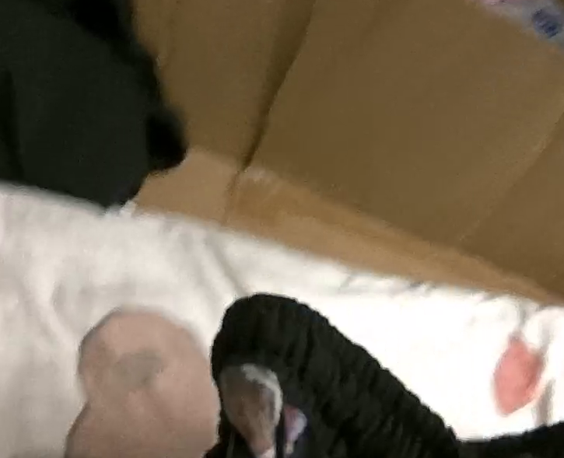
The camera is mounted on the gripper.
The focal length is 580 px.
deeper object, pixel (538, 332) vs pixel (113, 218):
pixel (538, 332)
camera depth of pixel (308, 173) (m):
0.501
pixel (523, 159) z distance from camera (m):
0.488
